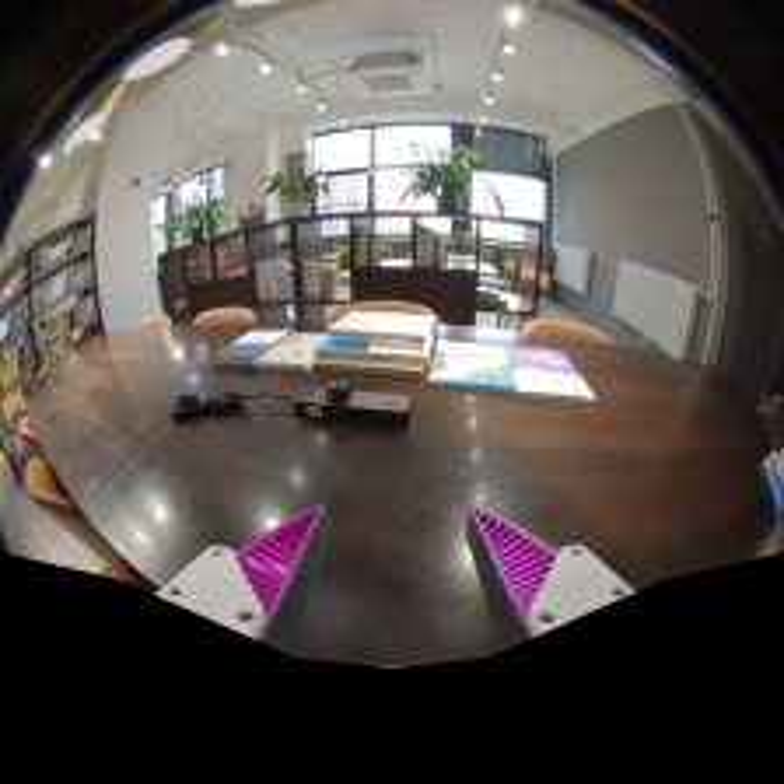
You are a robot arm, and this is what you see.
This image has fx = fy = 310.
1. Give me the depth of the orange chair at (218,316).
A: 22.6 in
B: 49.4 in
B
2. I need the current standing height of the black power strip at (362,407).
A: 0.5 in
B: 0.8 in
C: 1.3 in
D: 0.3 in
C
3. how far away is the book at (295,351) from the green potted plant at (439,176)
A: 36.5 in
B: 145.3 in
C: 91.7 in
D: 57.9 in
D
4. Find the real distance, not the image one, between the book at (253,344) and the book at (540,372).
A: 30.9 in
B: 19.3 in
A
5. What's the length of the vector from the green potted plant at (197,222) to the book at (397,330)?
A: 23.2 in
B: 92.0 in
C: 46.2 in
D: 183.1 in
B
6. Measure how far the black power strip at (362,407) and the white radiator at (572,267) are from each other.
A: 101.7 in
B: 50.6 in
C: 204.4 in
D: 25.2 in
C
